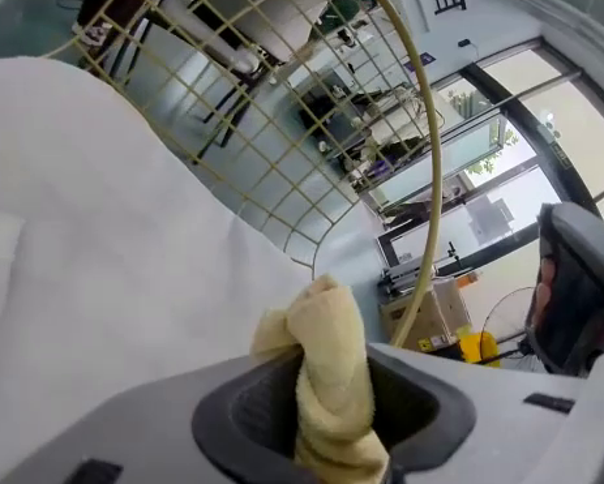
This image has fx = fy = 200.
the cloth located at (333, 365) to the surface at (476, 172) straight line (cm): 295
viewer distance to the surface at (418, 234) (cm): 227
